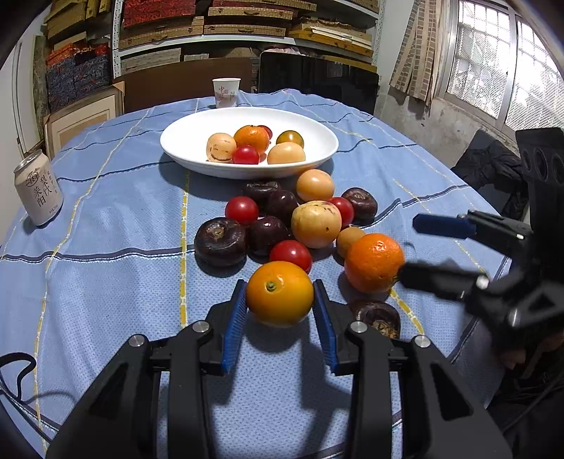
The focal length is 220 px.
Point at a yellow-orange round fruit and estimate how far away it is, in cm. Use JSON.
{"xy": [280, 300], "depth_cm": 9.8}
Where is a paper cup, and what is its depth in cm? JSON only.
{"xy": [226, 92], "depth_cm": 44.7}
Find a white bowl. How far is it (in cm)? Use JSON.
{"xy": [183, 148], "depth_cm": 26.8}
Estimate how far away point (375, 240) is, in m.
0.14
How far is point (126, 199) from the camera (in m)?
0.20
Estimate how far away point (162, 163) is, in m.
0.26
